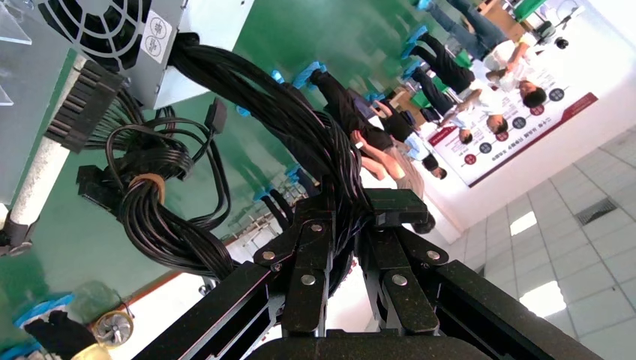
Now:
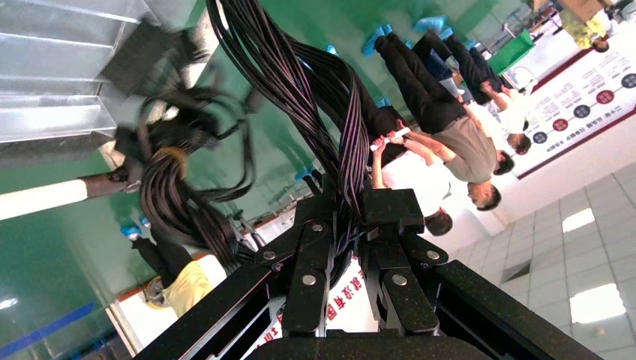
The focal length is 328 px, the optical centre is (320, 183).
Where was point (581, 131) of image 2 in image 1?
[520, 141]
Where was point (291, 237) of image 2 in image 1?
on the gripper
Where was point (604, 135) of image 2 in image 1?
[540, 143]
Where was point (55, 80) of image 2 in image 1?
out of view
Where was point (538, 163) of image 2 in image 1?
[486, 171]
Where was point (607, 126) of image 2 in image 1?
[541, 135]
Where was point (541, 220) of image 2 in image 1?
[492, 225]
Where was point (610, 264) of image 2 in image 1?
[552, 263]
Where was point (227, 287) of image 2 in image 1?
on the gripper
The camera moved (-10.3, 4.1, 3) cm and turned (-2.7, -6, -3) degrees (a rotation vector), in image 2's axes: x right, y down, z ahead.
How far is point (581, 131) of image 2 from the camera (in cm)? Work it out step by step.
In image 1: (520, 141)
Lens distortion: small
Without the rotation = (520, 141) rotated by (2.7, 6, 3) degrees = (575, 134)
Parallax in x = 575 - 581 = -6 px, too small to triangulate
Estimated depth ≈ 536.0 cm
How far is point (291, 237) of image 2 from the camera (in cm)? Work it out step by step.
In image 1: it moves with the camera, so can't triangulate
Estimated depth ≈ 11.3 cm
